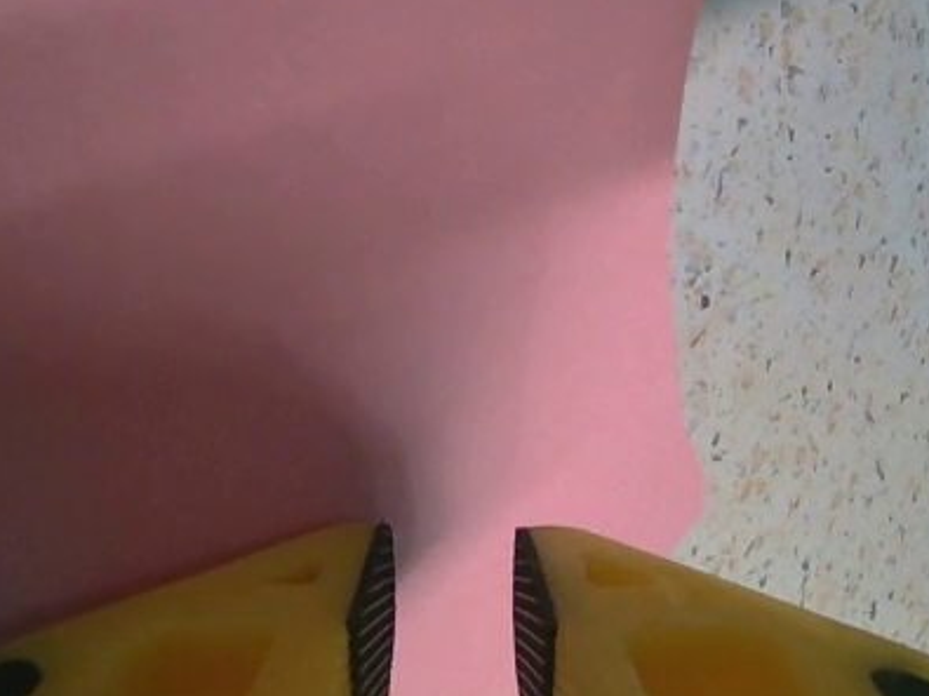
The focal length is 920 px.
For a straight-on approach to the pink paper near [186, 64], what lateral and vertical repositioning does the gripper need first? Answer: left by 0.9 inches and up by 2.0 inches
What forward distance along the tool axis separates the fingertips from the pink paper? Answer: 0.3 inches
